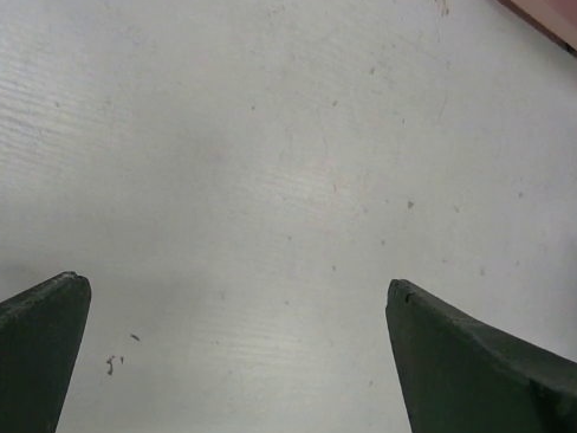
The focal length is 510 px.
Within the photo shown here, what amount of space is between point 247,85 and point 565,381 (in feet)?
0.675

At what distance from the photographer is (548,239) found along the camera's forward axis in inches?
16.63

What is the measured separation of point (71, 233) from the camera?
210mm

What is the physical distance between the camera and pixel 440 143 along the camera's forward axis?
0.338 meters

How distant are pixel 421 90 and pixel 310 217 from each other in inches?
4.42

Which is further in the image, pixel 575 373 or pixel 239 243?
pixel 239 243

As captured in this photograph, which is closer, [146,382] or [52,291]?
[52,291]

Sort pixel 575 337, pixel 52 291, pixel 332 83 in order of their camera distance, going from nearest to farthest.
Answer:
pixel 52 291, pixel 332 83, pixel 575 337

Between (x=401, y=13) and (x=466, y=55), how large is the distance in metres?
0.063

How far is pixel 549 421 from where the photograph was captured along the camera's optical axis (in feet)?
0.229

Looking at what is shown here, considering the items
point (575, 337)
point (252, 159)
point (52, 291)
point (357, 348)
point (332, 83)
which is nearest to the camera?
point (52, 291)

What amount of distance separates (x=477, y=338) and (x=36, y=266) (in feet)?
0.572

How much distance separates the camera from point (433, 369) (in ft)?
0.369

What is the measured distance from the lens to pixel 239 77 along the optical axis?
9.83 inches

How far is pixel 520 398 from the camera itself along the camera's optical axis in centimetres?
7.7

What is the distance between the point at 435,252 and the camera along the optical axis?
345 millimetres

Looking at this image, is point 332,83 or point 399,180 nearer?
point 332,83

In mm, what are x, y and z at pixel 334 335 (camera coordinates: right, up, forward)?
(26, -70, 301)

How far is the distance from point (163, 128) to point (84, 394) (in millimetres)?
124

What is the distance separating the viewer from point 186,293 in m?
0.244

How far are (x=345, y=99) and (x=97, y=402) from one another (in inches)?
7.92

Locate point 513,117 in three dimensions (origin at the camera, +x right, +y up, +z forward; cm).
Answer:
(16.1, 7.1, 38.0)

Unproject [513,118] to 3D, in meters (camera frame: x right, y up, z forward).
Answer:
(0.161, 0.070, 0.381)
